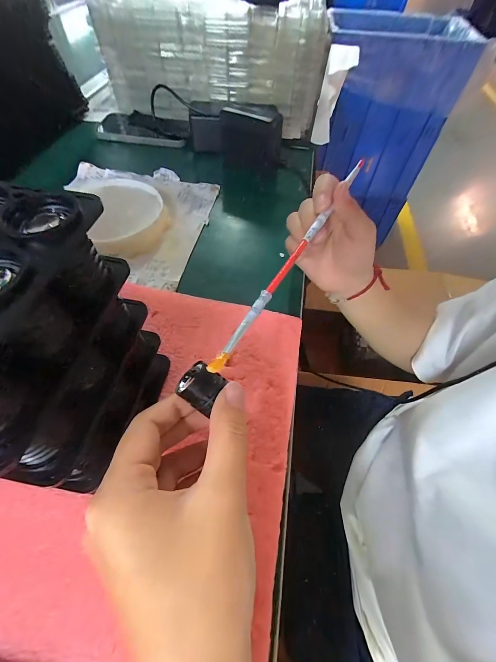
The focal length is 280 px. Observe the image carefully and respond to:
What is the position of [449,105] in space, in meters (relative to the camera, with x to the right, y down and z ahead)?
(0.776, -0.871, 1.082)

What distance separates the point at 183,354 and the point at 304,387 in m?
0.367

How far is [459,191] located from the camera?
1.701 meters

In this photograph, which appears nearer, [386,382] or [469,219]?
[386,382]

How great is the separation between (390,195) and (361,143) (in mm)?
330

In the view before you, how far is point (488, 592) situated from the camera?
0.561ft

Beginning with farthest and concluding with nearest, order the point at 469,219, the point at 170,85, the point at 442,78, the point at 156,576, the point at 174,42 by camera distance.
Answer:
the point at 469,219
the point at 442,78
the point at 170,85
the point at 174,42
the point at 156,576

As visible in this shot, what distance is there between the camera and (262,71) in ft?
1.329

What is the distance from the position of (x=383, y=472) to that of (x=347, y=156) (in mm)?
1298

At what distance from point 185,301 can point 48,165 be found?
40.2 cm

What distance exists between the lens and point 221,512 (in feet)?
0.379

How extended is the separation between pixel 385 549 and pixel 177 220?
43.2 cm

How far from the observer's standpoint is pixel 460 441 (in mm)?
235

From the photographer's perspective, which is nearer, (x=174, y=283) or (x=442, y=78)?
(x=174, y=283)

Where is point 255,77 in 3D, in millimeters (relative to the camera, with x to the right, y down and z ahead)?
(12, -374, 414)

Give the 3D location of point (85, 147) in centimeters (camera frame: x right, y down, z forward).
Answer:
(-26.0, -29.5, 44.9)

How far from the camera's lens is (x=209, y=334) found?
0.246 metres

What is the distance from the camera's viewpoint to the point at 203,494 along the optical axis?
0.391ft

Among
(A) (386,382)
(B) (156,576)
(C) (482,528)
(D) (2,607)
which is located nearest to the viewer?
(B) (156,576)

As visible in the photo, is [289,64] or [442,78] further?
[442,78]

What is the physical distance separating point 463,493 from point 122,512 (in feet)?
0.804

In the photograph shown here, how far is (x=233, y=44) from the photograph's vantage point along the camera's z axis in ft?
1.271

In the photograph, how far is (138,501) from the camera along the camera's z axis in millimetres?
118
